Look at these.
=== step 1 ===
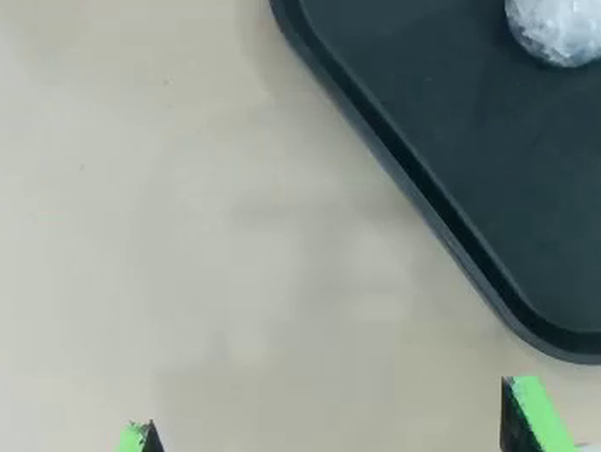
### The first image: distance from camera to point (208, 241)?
About 29.6 centimetres

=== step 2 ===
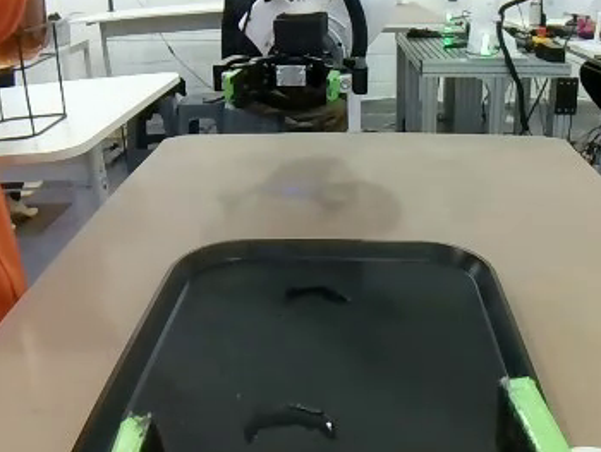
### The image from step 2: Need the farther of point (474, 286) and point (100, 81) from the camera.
Point (100, 81)

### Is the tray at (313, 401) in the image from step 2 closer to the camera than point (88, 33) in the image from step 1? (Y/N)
N

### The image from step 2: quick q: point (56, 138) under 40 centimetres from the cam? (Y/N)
N

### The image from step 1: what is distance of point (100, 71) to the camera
About 30.4 centimetres

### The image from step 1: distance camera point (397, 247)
About 28.5 centimetres

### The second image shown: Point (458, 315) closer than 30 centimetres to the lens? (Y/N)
N

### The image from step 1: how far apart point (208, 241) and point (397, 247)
About 9.0 centimetres

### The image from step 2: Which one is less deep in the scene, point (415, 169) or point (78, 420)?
Point (78, 420)

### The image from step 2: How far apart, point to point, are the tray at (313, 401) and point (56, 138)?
About 71.8 centimetres

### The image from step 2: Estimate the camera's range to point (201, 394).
About 38.1 centimetres

